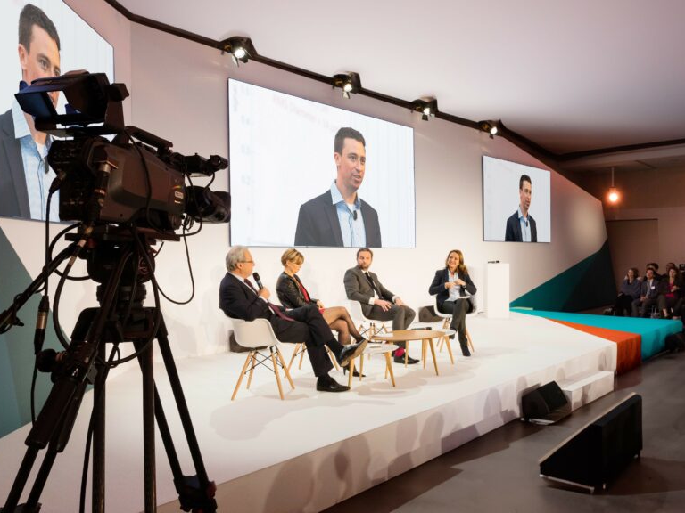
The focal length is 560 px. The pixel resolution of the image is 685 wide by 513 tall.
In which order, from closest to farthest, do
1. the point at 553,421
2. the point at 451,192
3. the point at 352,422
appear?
the point at 352,422
the point at 553,421
the point at 451,192

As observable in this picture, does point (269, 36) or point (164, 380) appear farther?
point (269, 36)

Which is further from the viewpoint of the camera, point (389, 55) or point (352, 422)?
point (389, 55)

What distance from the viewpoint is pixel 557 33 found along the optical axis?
17.3 feet

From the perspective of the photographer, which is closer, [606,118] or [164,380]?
[164,380]

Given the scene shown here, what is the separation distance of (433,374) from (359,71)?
12.3 ft

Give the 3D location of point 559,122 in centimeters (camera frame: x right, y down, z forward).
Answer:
(348, -215, 883)

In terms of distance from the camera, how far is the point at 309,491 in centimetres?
261

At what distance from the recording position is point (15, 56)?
2948 mm

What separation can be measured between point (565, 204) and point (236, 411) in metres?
9.44

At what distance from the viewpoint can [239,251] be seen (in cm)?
369

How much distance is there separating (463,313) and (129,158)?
4.16m

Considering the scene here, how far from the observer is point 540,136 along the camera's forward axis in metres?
9.91

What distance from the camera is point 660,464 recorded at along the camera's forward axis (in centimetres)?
317

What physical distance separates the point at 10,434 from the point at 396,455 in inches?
78.1

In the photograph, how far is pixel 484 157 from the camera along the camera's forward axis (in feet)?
29.2

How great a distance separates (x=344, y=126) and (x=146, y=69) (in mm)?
2485

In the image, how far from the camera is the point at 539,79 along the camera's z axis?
22.1 feet

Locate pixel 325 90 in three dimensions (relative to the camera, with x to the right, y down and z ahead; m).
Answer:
(-0.20, -1.94, 6.51)

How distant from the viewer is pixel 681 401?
4563 mm

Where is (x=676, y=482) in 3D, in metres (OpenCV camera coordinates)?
(1.78, 1.20, 2.91)

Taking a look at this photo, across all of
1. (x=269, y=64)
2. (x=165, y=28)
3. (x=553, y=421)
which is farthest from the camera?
(x=269, y=64)

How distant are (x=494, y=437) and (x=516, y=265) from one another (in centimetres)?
631
